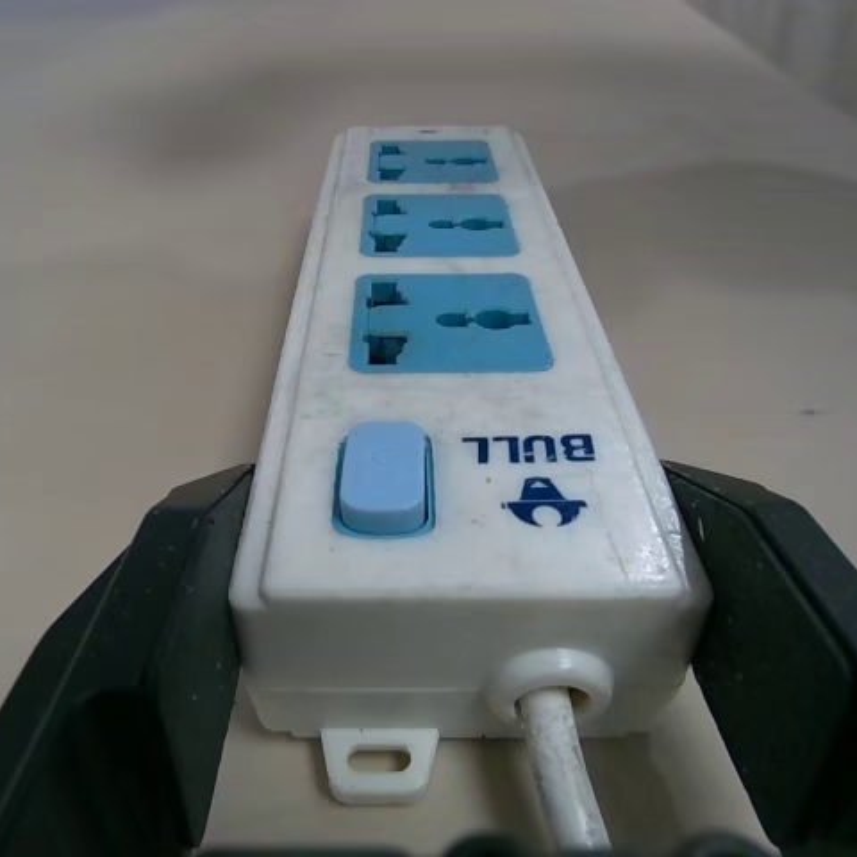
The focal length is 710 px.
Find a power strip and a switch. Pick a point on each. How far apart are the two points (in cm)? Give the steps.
Power strip: pixel (463, 545), depth ≈ 8.2 cm
Switch: pixel (382, 482), depth ≈ 8.5 cm
Difference in the image plane ≈ 1.2 cm
Depth difference = 8.5 − 8.2 = 0.3 cm
Straight-line distance = √(difference in the image plane² + depth difference²) = √(1.2² + 0.3²) = 1.2 cm
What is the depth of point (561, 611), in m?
0.08
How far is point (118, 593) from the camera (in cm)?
6.8
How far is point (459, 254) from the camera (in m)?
0.14
